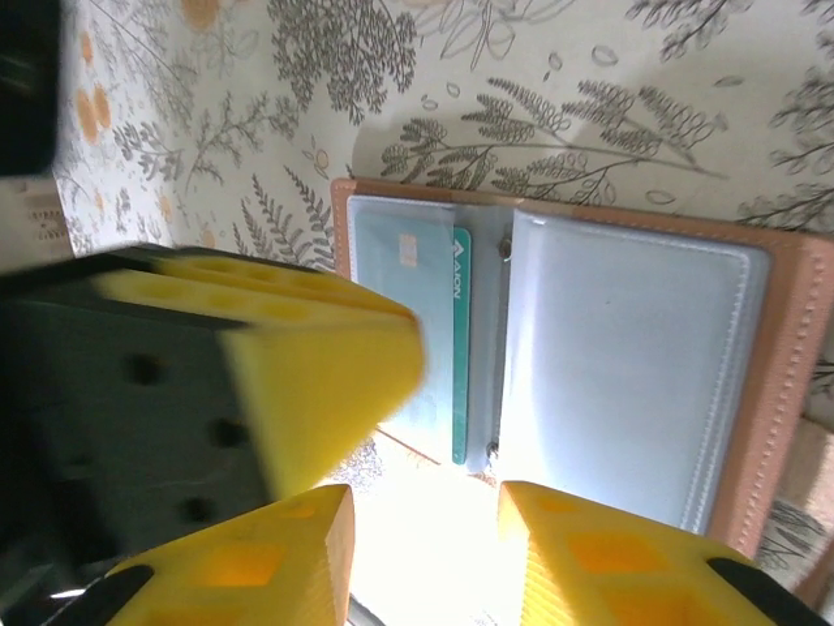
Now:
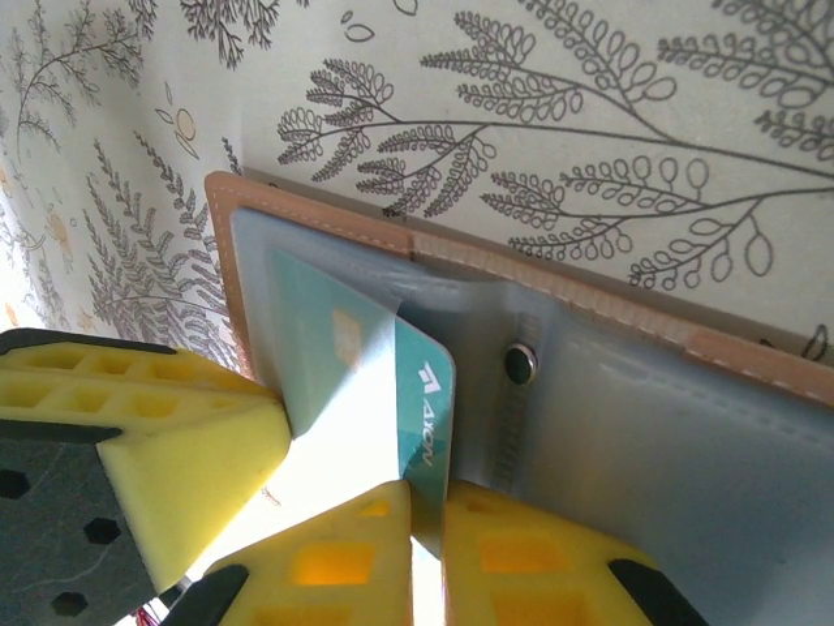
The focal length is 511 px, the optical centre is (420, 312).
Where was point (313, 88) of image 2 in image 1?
[404, 133]
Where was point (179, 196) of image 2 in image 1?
[311, 204]
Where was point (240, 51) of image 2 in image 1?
[362, 116]
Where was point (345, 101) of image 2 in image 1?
[422, 139]
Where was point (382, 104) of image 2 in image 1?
[441, 140]
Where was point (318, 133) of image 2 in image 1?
[405, 157]
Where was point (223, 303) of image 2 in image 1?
[334, 270]
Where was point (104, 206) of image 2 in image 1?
[252, 218]
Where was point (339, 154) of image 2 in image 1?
[417, 167]
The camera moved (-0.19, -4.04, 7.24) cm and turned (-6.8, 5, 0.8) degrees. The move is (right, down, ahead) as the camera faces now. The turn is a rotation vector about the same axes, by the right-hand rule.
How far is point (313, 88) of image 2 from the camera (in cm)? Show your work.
In image 1: (404, 133)
Lens distortion: small
With the camera's turn undone = (404, 133) rotated by (6.8, -5, -0.8) degrees = (354, 61)
Disparity in x = 354 − 313 = 41 px
Pixels from centre = 354 − 420 = -66 px
Depth = (focal length × move right − pixels from centre × move ahead) ÷ disparity = (511 × (-0.19) − (-66) × 7.24) ÷ 41 = (-97.09 − (-477.84)) ÷ 41 = 380.75 ÷ 41 = 9.3 cm
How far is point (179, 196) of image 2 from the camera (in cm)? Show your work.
In image 1: (311, 204)
Lens distortion: small
With the camera's turn undone = (311, 204) rotated by (6.8, -5, -0.8) degrees = (257, 137)
Disparity in x = 257 − 179 = 78 px
Pixels from centre = 257 − 420 = -163 px
Depth = (focal length × move right − pixels from centre × move ahead) ÷ disparity = (511 × (-0.19) − (-163) × 7.24) ÷ 78 = (-97.09 − (-1180.12)) ÷ 78 = 1083.03 ÷ 78 = 13.9 cm
